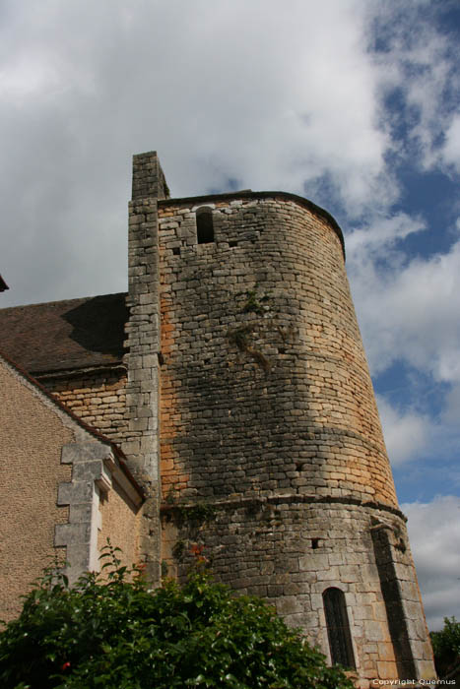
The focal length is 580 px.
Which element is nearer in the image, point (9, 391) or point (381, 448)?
point (9, 391)

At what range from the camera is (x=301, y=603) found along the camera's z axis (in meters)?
7.57

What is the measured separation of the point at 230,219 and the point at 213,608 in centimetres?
761

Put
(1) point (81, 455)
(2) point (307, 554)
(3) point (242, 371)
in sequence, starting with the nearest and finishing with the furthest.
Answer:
(1) point (81, 455)
(2) point (307, 554)
(3) point (242, 371)

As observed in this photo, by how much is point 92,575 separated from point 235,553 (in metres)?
3.16

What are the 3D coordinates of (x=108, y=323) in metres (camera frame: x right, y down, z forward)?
(-2.28, -0.40, 10.95)

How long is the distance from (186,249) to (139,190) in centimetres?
194

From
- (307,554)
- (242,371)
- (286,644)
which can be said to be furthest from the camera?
(242,371)

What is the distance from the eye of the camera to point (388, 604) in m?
7.86

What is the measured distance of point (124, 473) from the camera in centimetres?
730

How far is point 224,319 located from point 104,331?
229 cm

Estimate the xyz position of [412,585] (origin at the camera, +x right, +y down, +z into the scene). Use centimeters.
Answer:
(262, 346, 835)

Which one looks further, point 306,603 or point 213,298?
point 213,298

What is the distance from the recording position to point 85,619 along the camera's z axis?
15.5 feet

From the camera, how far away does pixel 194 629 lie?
4910mm

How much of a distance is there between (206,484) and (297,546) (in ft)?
5.22

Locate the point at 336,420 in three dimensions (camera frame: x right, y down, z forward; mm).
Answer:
(1670, 1198, 9125)

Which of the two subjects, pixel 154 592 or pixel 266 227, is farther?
pixel 266 227

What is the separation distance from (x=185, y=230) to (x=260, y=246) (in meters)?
1.52

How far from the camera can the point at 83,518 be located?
6090 millimetres

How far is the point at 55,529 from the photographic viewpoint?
6.05 m

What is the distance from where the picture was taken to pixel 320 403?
9.16 m

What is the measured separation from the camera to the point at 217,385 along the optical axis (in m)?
9.38
